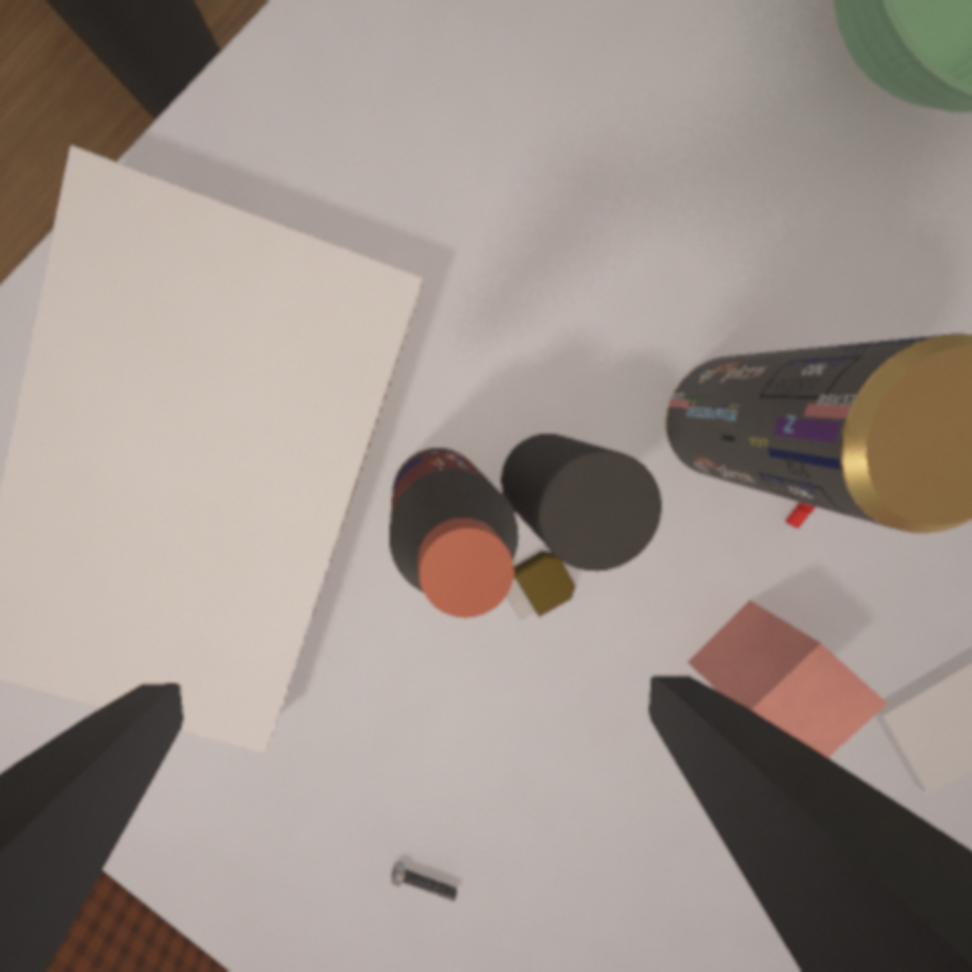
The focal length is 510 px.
- Am I to the right of the cube near (786, 679), meaning I should slide left?
A) No
B) Yes
- A) No
- Tell me the horizontal and vertical moves to align the end effector with the bolt.
A) right 0.5 centimeters, down 24.1 centimeters
B) right 0.5 centimeters, up 24.1 centimeters
- A) right 0.5 centimeters, down 24.1 centimeters
- Distance between end-effector fingertips and the can near (867, 426)?
A) 16.6 centimeters
B) 8.8 centimeters
- A) 16.6 centimeters
- up/down in my cam frame to face the cylinder near (582, 499)
A) up
B) down
- A) up
- If the jaws kept going straight ahead, would they pass within 1 centimeter of the bottle?
A) Yes
B) No
- B) No
- Relative to the gripper, how far over to the left or right is the cylinder near (582, 499)?
A) right 6.8 centimeters
B) left 6.8 centimeters
- A) right 6.8 centimeters
- How long is a straight line from the fingertips to the box near (181, 450)?
A) 58.2 centimeters
B) 32.5 centimeters
C) 18.2 centimeters
D) 10.1 centimeters
- C) 18.2 centimeters
